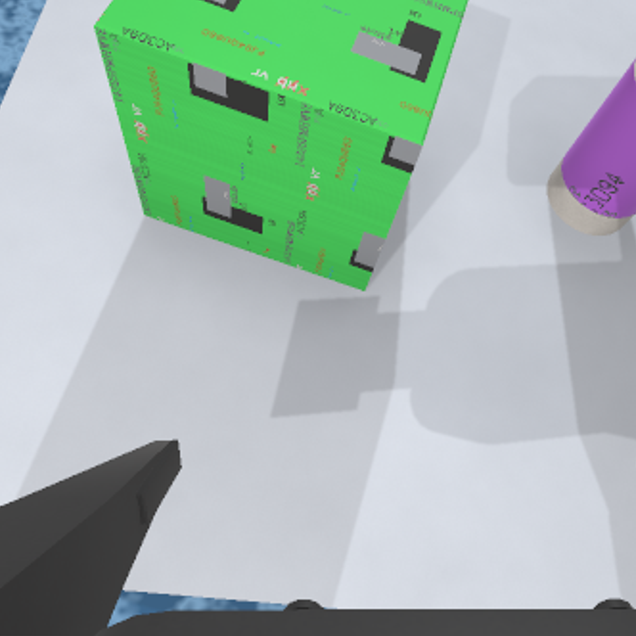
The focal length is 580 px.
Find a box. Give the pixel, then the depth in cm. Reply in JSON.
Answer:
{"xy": [282, 69], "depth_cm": 17.1}

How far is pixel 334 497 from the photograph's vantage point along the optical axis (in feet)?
0.68

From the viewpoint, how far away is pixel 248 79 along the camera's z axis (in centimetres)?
16.9

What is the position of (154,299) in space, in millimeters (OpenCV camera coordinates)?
(-64, -6, 234)

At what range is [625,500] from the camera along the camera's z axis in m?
0.22

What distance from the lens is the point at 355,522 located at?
205mm

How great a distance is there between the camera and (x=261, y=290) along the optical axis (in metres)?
0.24

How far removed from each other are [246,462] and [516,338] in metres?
0.13

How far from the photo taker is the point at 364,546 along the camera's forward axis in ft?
0.66

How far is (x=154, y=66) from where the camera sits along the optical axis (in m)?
0.18

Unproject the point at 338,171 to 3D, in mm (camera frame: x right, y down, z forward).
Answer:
(7, -46, 188)

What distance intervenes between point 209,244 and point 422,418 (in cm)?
11.4

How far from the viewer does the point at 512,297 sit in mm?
254
